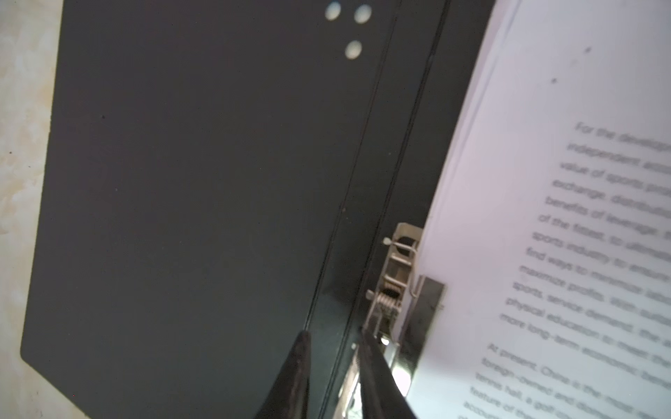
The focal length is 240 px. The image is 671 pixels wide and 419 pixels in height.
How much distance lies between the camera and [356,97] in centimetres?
10.9

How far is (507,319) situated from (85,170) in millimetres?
262

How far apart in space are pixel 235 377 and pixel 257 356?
0.021m

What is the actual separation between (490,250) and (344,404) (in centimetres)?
9.6

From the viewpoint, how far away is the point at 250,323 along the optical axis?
0.130 meters

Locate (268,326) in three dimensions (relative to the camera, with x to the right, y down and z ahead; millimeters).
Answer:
(-35, 59, 126)

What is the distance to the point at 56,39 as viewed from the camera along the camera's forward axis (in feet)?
0.565

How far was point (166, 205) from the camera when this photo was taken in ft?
0.473

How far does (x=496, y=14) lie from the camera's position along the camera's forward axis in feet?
0.302

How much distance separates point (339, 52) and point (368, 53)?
0.014 metres

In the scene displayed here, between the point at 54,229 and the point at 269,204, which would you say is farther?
the point at 54,229

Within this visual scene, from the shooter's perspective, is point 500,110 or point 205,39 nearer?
point 500,110

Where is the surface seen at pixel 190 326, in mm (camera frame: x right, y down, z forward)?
(-86, 66, 142)

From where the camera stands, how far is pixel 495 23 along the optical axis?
0.303 ft

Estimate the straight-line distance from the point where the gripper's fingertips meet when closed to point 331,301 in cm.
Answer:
2.3

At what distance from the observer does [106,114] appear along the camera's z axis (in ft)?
0.516

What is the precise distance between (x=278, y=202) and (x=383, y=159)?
0.057 meters

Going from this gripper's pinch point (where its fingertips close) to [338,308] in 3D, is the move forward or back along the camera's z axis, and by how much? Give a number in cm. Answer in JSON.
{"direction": "forward", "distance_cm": 2.0}

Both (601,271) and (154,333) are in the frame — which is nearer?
(601,271)

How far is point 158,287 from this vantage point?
148mm

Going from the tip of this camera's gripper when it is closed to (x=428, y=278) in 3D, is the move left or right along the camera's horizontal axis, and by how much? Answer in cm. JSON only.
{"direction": "right", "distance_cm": 4.1}

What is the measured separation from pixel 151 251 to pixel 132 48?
12.1cm

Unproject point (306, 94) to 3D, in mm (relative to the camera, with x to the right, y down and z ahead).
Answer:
(-13, -54, 116)

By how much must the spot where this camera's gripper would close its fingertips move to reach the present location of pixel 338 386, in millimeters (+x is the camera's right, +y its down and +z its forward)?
(3, 31, 22)

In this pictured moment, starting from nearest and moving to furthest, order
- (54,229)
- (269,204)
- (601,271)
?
(601,271) < (269,204) < (54,229)

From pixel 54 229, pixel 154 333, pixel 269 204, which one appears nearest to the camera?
pixel 269 204

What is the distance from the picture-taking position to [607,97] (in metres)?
0.082
